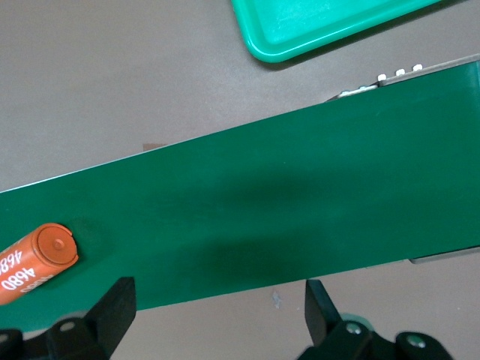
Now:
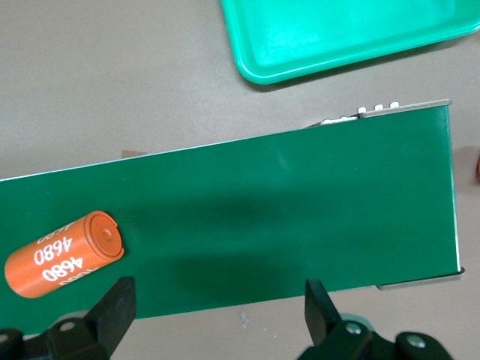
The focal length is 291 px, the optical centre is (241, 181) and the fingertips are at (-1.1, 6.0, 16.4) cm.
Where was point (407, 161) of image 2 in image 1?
[436, 126]
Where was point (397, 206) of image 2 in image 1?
[428, 175]
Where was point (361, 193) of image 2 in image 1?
[387, 165]
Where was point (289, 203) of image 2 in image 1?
[306, 184]
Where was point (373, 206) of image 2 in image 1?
[401, 177]
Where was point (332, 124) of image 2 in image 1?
[350, 95]
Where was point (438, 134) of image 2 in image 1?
[470, 94]
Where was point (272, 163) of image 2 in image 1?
[286, 143]
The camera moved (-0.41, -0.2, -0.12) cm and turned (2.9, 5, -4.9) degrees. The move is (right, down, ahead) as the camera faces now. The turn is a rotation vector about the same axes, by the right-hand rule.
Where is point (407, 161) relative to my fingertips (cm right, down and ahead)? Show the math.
In image 1: (436, 126)
Lens distortion: small
With the camera's turn undone = (436, 126) rotated by (-2.9, -5, 4.9) degrees = (403, 158)
Disparity in x = 403 − 407 = -4 px, too small to triangulate
Depth ≈ 24.8 cm
Right of the camera ≈ 14.3 cm
Down from the camera ≈ -1.7 cm
From the fingertips = (right, down, depth) − fingertips = (14.3, -1.7, 24.8) − (-1.1, 6.0, 16.4) = (15.4, -7.7, 8.4) cm
Is that point where the fingertips would close? no
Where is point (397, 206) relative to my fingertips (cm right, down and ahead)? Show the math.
In image 1: (428, 175)
Lens distortion: small
With the camera's turn undone = (428, 175) rotated by (-2.9, -5, 4.9) degrees = (393, 204)
Disparity in x = 393 − 397 = -4 px, too small to triangulate
Depth ≈ 25.3 cm
Right of the camera = (x − centre x) × depth ÷ focal length = (397 − 241) × 25.3 ÷ 291 = 13.6 cm
Down from the camera = (y − centre y) × depth ÷ focal length = (206 − 181) × 25.3 ÷ 291 = 2.2 cm
From the fingertips = (right, down, depth) − fingertips = (13.6, 2.2, 25.3) − (-1.1, 6.0, 16.4) = (14.7, -3.8, 8.9) cm
Is that point where the fingertips would close? no
